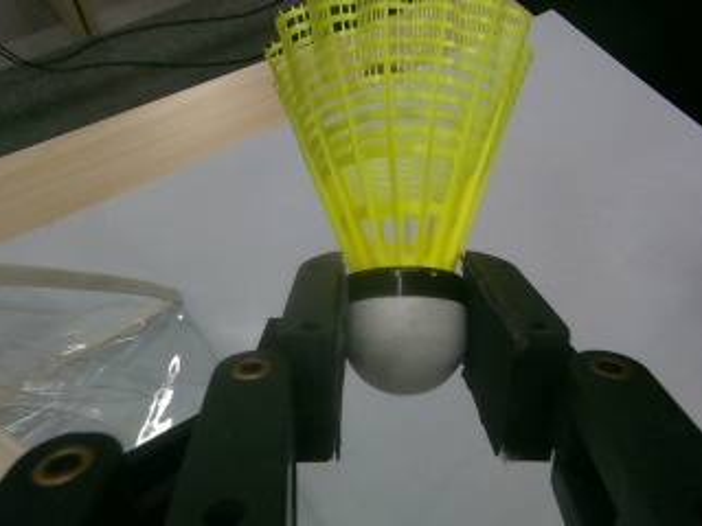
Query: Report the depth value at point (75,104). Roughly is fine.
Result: 130 cm
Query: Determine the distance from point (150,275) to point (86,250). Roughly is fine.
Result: 5 cm
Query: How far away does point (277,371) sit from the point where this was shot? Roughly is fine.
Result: 7 cm
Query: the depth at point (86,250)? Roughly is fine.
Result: 36 cm
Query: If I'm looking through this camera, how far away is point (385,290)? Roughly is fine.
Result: 9 cm
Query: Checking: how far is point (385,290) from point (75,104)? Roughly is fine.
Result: 149 cm
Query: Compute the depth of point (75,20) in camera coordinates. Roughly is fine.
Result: 138 cm
